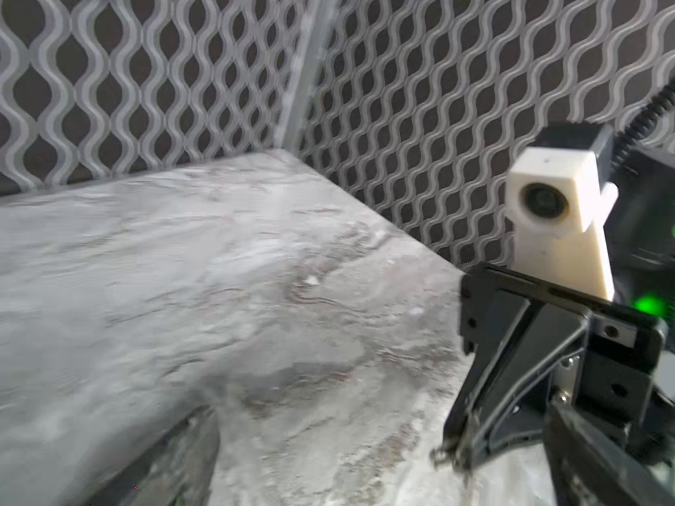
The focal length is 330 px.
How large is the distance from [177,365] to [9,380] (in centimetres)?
11.6

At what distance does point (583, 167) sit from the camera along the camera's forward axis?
119mm

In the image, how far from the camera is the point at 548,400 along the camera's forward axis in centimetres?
15.9

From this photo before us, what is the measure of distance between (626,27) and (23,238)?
0.847 m

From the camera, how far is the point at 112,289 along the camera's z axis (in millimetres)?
401

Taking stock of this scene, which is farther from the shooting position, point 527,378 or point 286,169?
point 286,169

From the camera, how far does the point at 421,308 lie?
0.556m

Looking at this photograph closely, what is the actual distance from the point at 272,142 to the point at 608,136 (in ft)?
2.615

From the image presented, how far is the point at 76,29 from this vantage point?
1.442 feet

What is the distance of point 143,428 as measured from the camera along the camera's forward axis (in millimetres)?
315

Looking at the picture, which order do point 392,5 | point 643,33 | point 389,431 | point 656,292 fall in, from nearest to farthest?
point 656,292 < point 389,431 < point 643,33 < point 392,5

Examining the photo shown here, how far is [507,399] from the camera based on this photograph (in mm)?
134

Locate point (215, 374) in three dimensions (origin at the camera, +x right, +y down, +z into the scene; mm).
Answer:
(-121, 114, 367)

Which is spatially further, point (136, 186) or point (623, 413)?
point (136, 186)

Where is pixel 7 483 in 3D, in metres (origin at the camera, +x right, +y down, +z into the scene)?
(-0.219, 0.146, 0.269)

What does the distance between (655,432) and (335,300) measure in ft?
1.314

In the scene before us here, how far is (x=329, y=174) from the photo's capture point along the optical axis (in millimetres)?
858

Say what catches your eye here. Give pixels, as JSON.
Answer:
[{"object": "key", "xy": [441, 453]}]
